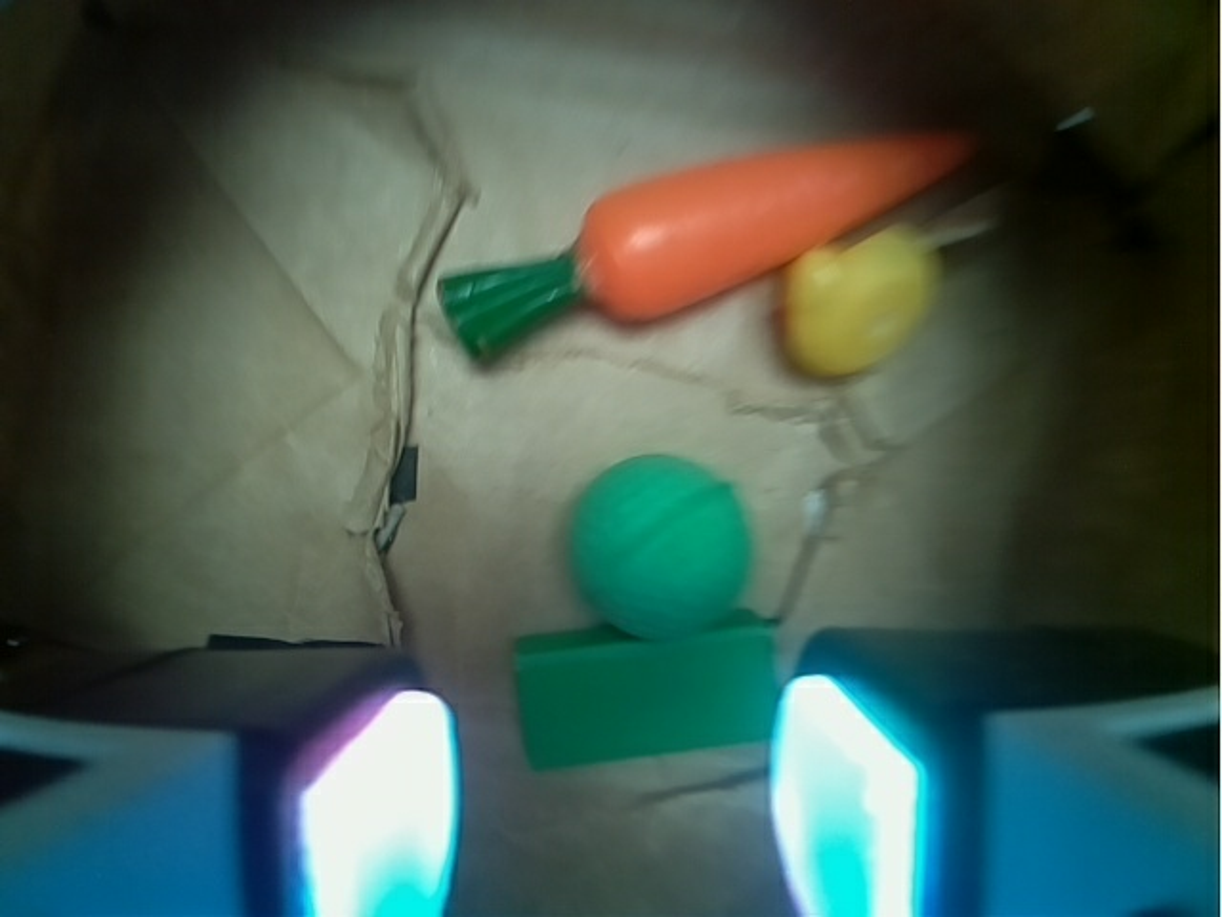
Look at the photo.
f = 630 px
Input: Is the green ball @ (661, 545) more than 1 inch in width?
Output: Yes.
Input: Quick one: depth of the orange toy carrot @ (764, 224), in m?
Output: 0.13 meters.
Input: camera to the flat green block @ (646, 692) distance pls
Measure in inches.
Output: 6 inches.
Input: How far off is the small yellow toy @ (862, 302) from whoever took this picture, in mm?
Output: 131 millimeters.
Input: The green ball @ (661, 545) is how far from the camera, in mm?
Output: 125 millimeters.
